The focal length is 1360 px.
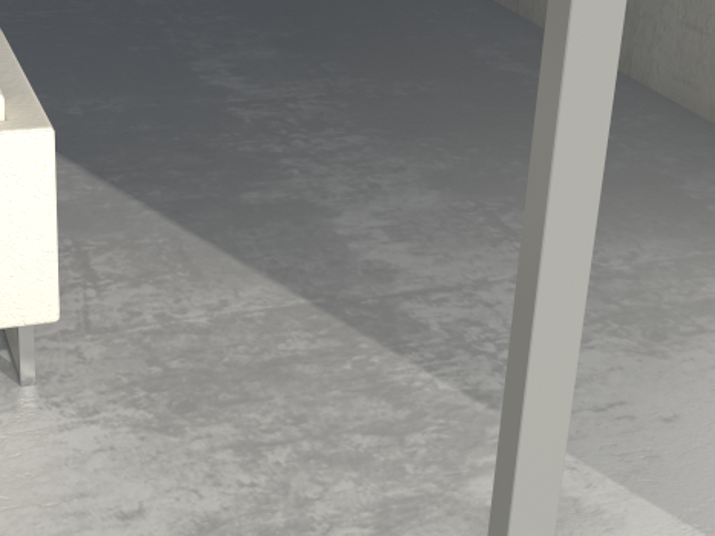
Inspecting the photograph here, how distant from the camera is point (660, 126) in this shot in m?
4.90

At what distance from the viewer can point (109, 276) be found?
3.51 metres

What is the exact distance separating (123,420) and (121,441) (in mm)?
82

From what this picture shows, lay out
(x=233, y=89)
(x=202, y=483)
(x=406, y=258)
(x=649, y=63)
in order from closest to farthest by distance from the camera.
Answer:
(x=202, y=483)
(x=406, y=258)
(x=233, y=89)
(x=649, y=63)

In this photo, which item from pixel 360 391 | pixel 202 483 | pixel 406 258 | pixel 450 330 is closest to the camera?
pixel 202 483

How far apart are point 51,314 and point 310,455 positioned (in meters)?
0.63

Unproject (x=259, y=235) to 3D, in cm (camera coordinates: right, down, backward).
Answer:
(-27, -9, -380)

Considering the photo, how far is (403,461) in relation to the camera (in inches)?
110

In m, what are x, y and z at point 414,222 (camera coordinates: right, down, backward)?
(0.17, -0.13, -3.94)

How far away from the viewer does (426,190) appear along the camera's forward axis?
418 centimetres

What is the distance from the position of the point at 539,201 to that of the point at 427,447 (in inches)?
71.3

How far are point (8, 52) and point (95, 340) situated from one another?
70 cm

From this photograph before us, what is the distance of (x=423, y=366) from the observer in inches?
125

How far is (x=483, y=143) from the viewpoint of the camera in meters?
4.61

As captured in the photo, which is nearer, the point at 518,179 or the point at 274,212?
the point at 274,212

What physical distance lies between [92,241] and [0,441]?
1.00 metres

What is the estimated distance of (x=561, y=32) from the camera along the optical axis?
103 centimetres

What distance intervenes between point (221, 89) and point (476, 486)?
102 inches

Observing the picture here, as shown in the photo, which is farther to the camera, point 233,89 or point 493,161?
point 233,89

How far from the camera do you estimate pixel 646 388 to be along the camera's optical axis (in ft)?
10.3

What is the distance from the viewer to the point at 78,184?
4.06m

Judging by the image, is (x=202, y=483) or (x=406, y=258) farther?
(x=406, y=258)

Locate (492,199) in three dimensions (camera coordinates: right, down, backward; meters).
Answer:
(0.41, -0.21, -4.14)
